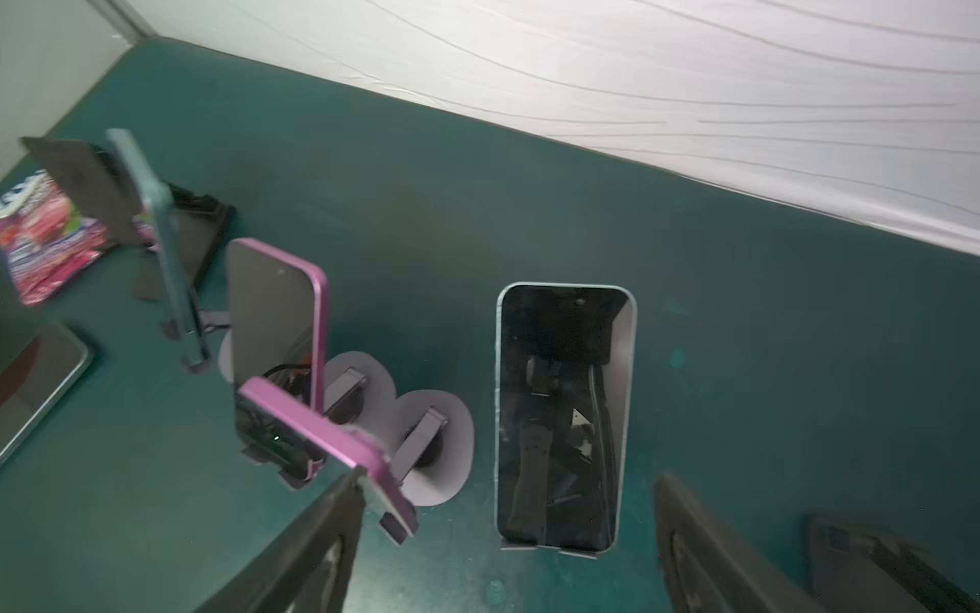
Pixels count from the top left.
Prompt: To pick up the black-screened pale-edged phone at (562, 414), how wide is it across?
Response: around 7.2 cm

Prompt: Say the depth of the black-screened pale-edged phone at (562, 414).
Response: around 19.0 cm

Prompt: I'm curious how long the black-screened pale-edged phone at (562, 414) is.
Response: around 14.9 cm

